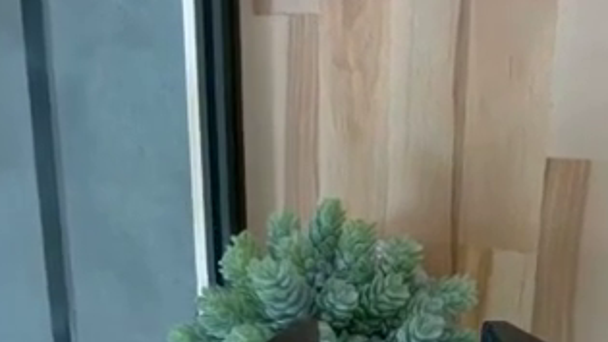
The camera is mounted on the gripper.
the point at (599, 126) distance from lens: 31.0 cm.
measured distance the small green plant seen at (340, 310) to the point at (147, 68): 129.8 cm.
